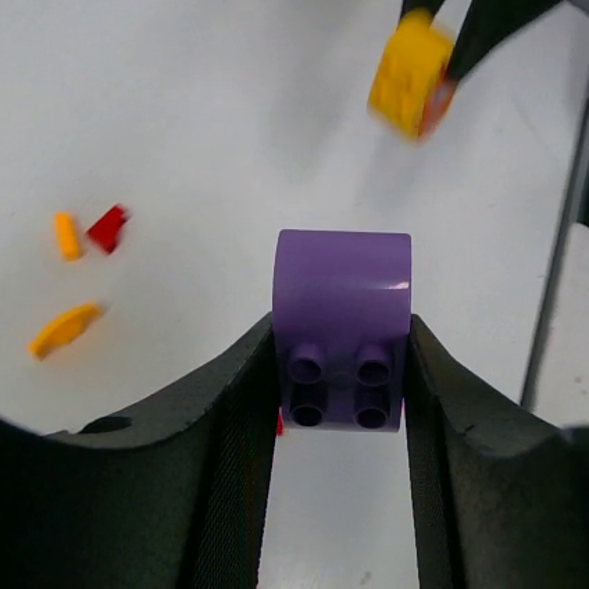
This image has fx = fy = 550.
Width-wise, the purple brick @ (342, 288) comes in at 3 centimetres.
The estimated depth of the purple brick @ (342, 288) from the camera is 12 centimetres.
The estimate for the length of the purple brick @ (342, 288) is 5 centimetres.
